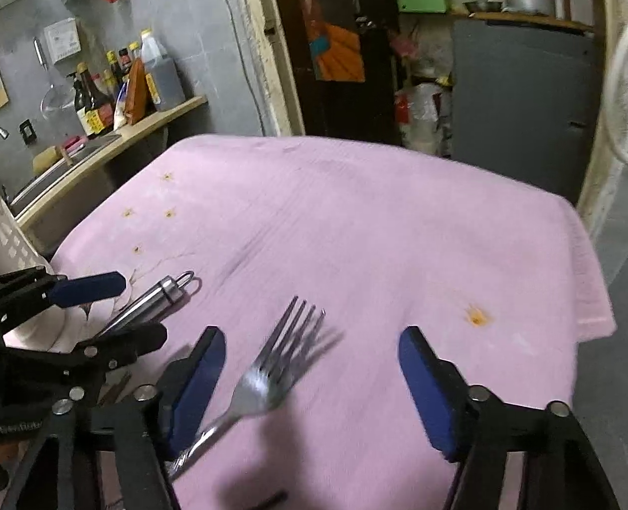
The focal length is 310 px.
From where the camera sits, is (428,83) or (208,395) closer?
(208,395)

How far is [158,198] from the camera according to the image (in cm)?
28.1

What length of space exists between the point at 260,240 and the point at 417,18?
178.7 cm

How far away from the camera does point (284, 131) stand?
695mm

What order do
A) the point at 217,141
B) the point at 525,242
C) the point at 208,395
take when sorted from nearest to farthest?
the point at 208,395 → the point at 525,242 → the point at 217,141

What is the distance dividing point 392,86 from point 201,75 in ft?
2.916

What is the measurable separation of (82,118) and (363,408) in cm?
111.6

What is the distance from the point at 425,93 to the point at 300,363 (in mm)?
1477

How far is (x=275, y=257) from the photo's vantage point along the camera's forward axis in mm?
193

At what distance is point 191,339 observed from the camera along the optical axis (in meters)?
0.158

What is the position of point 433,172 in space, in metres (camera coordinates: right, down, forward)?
(0.095, -0.065, 0.224)

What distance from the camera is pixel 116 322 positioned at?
16.6cm

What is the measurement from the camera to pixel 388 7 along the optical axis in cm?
105.5

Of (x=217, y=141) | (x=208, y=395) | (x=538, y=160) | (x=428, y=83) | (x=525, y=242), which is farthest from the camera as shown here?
(x=428, y=83)

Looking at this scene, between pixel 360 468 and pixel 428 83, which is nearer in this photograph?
pixel 360 468

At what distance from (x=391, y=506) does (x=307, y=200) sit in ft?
0.658

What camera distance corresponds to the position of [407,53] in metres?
1.267

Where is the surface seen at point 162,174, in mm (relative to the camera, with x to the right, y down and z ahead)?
(-174, -93, 315)

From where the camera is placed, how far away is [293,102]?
0.662 metres

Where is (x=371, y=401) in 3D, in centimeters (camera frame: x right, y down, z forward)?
(2.5, 6.3, 12.0)

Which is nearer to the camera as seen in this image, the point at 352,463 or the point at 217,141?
the point at 352,463

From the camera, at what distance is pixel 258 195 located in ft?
0.802
